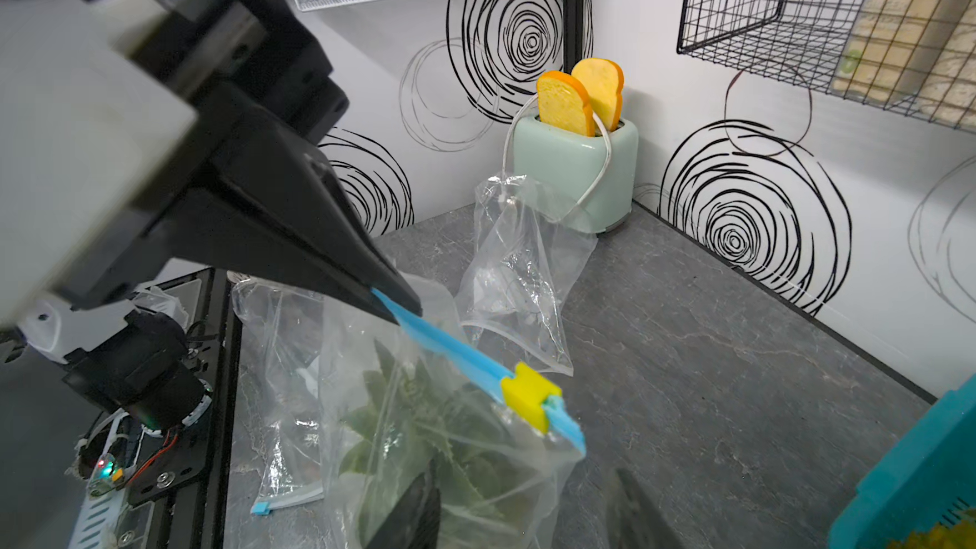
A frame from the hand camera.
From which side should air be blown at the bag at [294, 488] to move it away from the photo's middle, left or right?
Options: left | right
right
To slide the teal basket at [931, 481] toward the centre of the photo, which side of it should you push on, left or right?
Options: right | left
right
